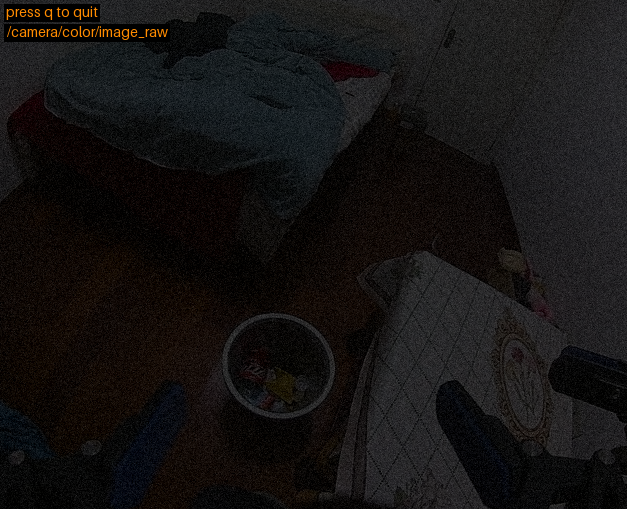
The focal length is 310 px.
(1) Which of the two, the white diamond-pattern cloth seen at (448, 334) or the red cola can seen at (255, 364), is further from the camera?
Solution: The red cola can is the more distant one.
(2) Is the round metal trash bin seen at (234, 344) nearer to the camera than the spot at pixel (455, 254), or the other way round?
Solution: The round metal trash bin seen at (234, 344) sits closer.
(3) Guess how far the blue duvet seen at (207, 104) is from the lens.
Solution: Its depth is about 72.5 cm.
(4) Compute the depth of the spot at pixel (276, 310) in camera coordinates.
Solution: The depth is 102.4 cm.
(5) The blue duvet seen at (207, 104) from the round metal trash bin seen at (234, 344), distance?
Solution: I'd say 63.0 cm.
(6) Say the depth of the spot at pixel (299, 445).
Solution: Estimated at 74.5 cm.
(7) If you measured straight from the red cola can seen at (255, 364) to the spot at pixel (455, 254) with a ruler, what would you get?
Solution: Looks like 118.8 cm.
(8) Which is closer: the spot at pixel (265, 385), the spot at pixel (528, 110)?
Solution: The spot at pixel (265, 385) is closer to the camera.
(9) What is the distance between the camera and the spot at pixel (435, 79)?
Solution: The depth is 215.0 cm.
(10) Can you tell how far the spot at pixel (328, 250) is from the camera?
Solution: Maybe 126.2 cm.
